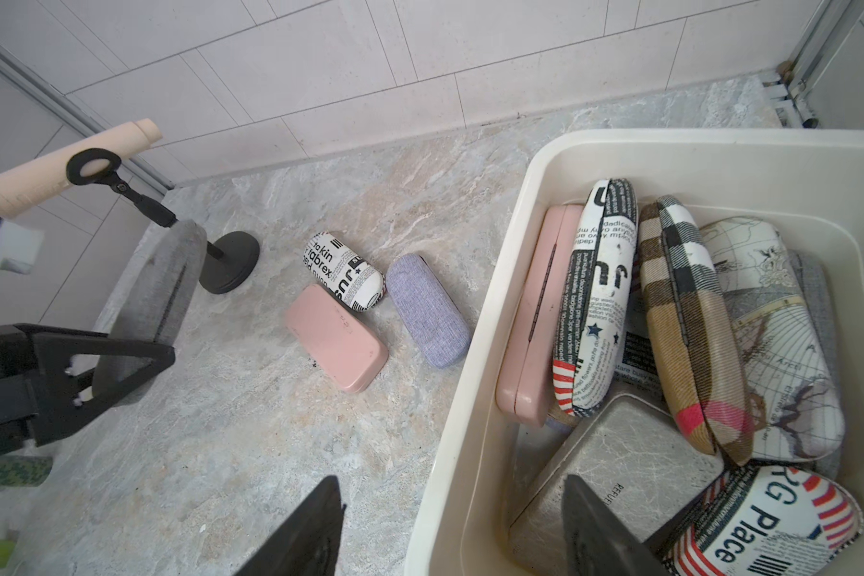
- So how far away from us is the pink case at (341,342) in this picture (millimeters)?
= 409
- Check whether the plaid case at (696,353) sits less than 80 mm away from the jaw tips.
= No.
- Could you work out how far sideways the hand must move to line up with the pink case at (341,342) (millimeters)? Count right as positive.
= -136
